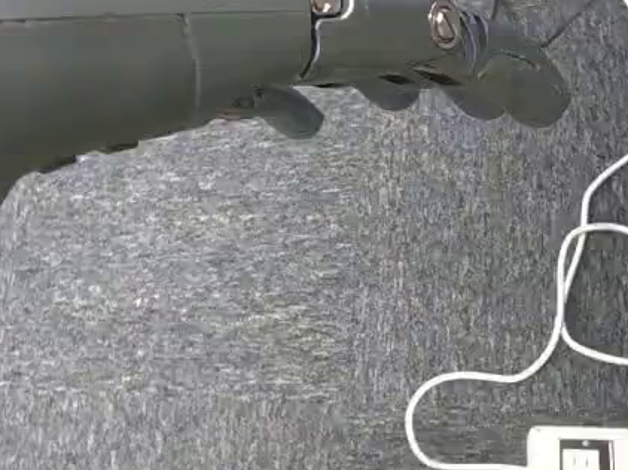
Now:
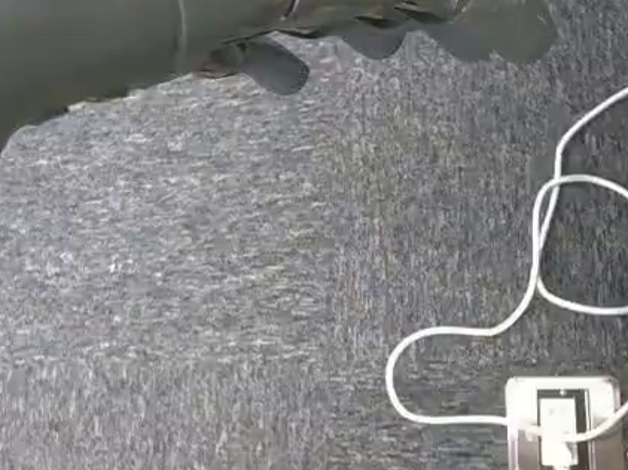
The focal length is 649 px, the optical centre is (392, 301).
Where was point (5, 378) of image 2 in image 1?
[26, 408]
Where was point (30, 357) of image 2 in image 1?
[52, 388]
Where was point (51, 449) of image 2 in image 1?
out of view
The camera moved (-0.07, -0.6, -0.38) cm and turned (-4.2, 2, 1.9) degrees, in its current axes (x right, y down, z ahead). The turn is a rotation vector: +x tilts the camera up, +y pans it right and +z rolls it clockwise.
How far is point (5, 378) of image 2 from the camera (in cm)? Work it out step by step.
In image 1: (26, 408)
Lens distortion: small
Without the rotation = (26, 408) rotated by (4.2, -2, -1.9) degrees = (2, 374)
Shift in y = 374 − 378 = -4 px, too small to triangulate
Depth by eye ≈ 85.6 cm
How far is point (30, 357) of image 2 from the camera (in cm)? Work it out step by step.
In image 1: (52, 388)
Lens distortion: small
Without the rotation = (52, 388) rotated by (4.2, -2, -1.9) degrees = (28, 353)
Shift in y = 353 − 357 = -4 px, too small to triangulate
Depth by eye ≈ 85.4 cm
